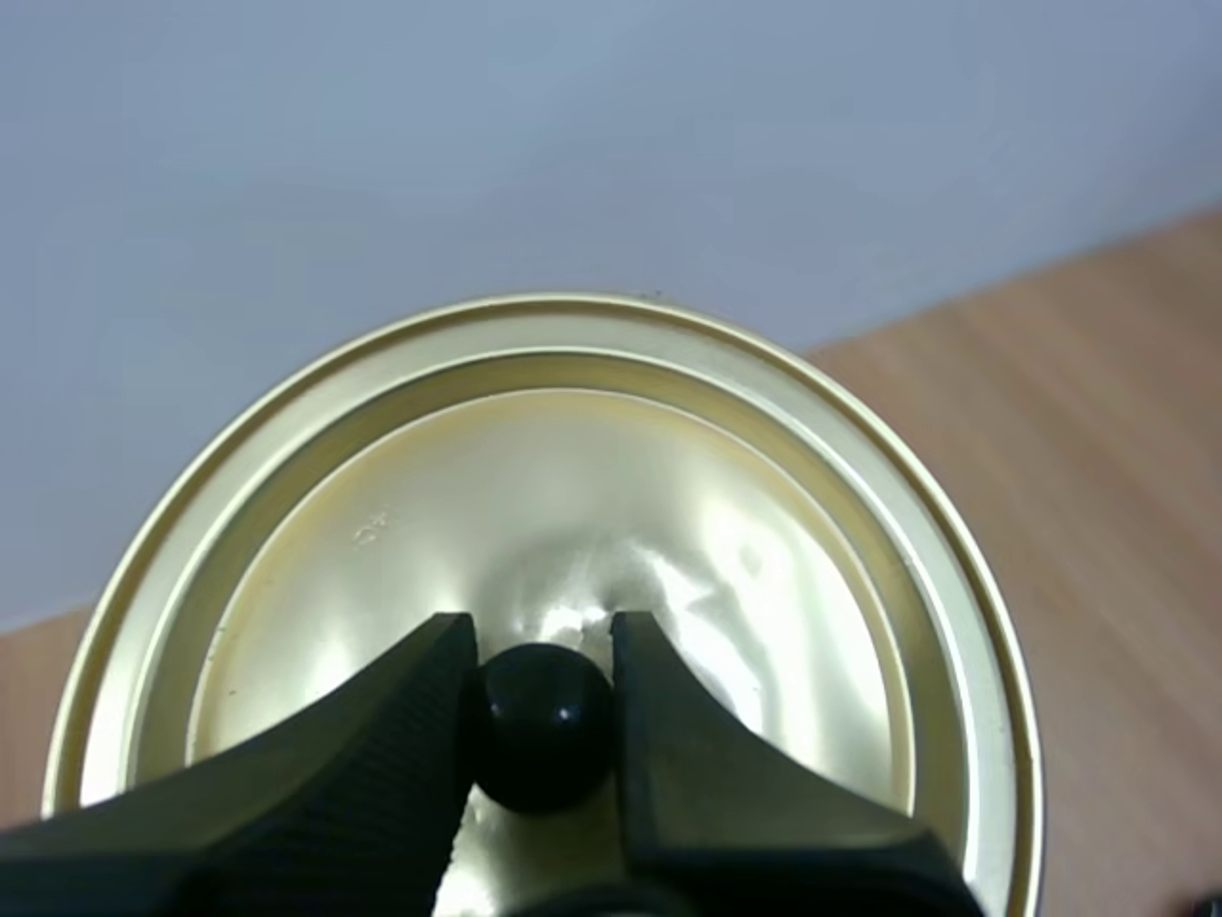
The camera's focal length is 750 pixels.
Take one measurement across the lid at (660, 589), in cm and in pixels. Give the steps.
Physical size ≈ 16.8 cm
Edges: (140, 534), (1008, 627)
Size in pixels = √((1008 − 140)² + (627 − 534)²) = 873 px
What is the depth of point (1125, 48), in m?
0.370
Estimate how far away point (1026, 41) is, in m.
0.332
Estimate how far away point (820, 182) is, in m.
0.341
